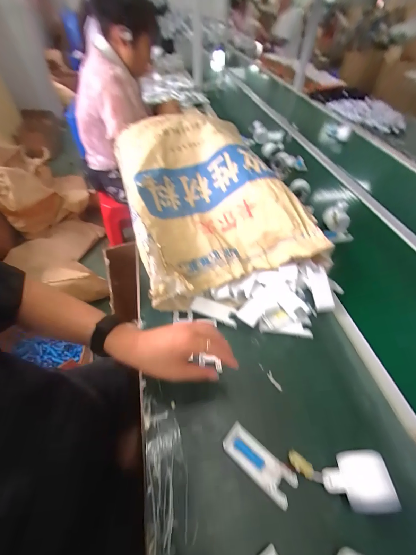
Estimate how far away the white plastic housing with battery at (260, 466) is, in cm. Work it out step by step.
Edges: (222, 441), (288, 506)
Real size: about 13.4 cm
Apparent size = sqrt((288 - 222)^2 + (506 - 441)^2) = 93 px
Focal length: about 250 px
Depth = focal length * real size / apparent size = 250 * 13.4 / 93 = 36.0 cm
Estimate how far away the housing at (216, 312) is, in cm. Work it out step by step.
Edges: (190, 306), (236, 324)
Real size: about 10.3 cm
Apparent size = sqrt((236 - 190)^2 + (324 - 306)^2) = 49 px
Depth = focal length * real size / apparent size = 250 * 10.3 / 49 = 52.6 cm
